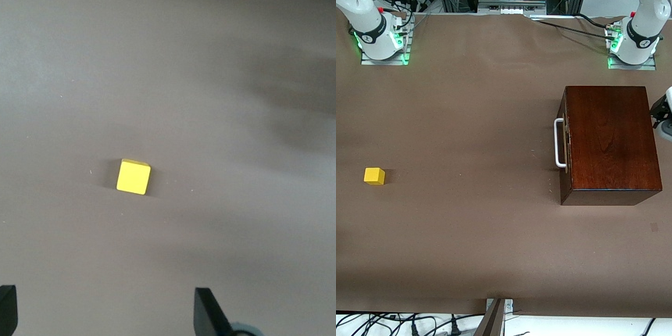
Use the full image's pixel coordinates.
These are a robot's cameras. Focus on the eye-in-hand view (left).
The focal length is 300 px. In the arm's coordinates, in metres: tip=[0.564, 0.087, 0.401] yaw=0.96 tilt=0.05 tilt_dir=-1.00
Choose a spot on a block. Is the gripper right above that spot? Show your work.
Block: pixel (133, 176)
Going straight down, the gripper lands at: (123, 187)
Offset right in the picture ≈ 0.018 m
Offset up in the picture ≈ 0.018 m
Picture right, in the arm's axes = (cos(yaw), sin(yaw)) = (cos(0.96), sin(0.96)) = (0.574, 0.819)
Picture up, in the arm's axes = (-sin(yaw), cos(yaw)) = (-0.819, 0.574)
Move = offset right * picture right + offset up * picture up = 0.018 * (0.574, 0.819) + 0.018 * (-0.819, 0.574) = (-0.004, 0.025) m
Goal = tip + move = (0.564, 0.087) + (-0.004, 0.025) = (0.560, 0.112) m
Distance to move = sqrt((-0.004)^2 + 0.025^2) = 0.025 m
Lined up (within 0.02 m)? 0.025 >= 0.02, so no
